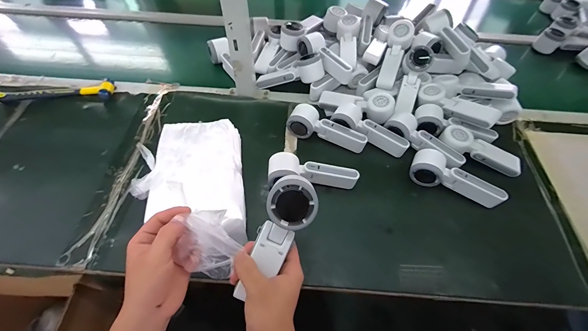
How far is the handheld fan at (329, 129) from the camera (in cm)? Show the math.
Endpoints: (290, 113), (360, 152)
True size ≈ 17.1 cm
Apparent size = √((360 - 290)² + (152 - 113)²) = 80 px
Focal length ≈ 270 px
Depth = focal length · true size / apparent size = 270 · 17.1 / 80 = 57.7 cm
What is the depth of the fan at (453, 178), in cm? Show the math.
Endpoints: (411, 162), (508, 194)
True size ≈ 19.4 cm
Apparent size = √((508 - 411)² + (194 - 162)²) = 102 px
Depth = focal length · true size / apparent size = 270 · 19.4 / 102 = 51.4 cm
